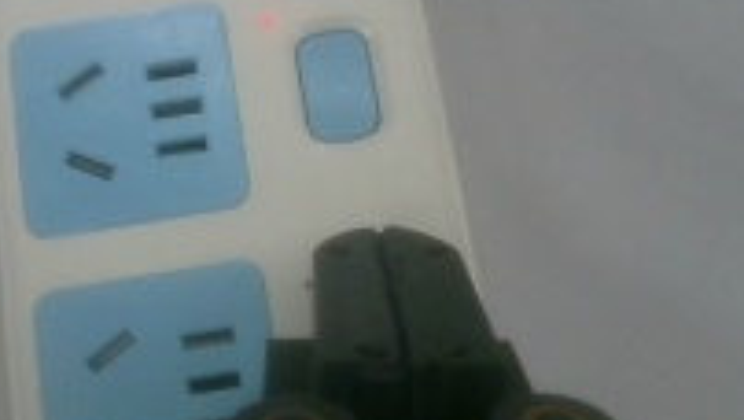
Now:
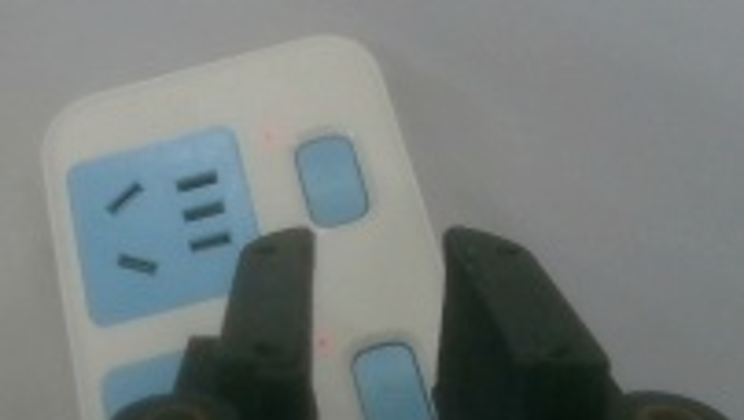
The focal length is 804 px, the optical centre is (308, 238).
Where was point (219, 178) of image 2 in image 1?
[199, 68]
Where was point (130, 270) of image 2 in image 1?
[81, 172]
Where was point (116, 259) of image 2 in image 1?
[63, 156]
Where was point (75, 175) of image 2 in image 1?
[21, 45]
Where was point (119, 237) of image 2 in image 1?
[70, 129]
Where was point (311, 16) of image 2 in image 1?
out of view
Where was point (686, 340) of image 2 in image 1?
[719, 314]
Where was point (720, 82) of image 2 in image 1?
out of view
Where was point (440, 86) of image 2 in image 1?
out of view
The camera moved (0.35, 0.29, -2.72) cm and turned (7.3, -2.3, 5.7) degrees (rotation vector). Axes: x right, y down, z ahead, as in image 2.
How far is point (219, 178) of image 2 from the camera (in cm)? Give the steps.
Match in image 1: (199, 68)
Lens distortion: small
Corrected for the turn = (199, 68) rotated by (-7.3, 2.3, -5.7) degrees = (222, 183)
Disparity in y = 183 - 178 = 5 px, too small to triangulate
Estimated depth: about 15.6 cm
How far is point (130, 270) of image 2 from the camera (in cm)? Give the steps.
Match in image 1: (81, 172)
Lens distortion: small
Corrected for the turn = (81, 172) rotated by (-7.3, 2.3, -5.7) degrees = (115, 296)
Disparity in y = 296 - 270 = 26 px
Pixels from centre = 296 - 238 = 58 px
Depth = (focal length * move down - pixels from centre * move ahead) / disparity = (804 * 0.29 - 58 * (-2.72)) / 26 = (233.16 - (-157.76)) / 26 = 390.92 / 26 = 15.0 cm
